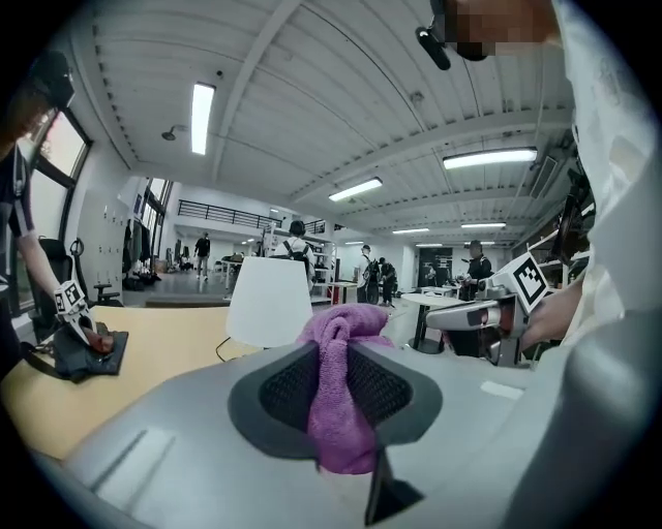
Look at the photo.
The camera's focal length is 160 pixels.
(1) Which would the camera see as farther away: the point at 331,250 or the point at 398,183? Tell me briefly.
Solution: the point at 331,250
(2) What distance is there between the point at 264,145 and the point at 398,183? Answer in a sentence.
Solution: I get 2.57 m.
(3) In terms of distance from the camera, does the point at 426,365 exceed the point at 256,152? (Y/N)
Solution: N
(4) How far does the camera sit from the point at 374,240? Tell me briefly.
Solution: 5.25 m or so.
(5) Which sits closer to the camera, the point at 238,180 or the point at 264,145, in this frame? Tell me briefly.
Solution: the point at 264,145
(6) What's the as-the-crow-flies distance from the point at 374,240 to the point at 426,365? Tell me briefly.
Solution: Straight line: 5.48 m.
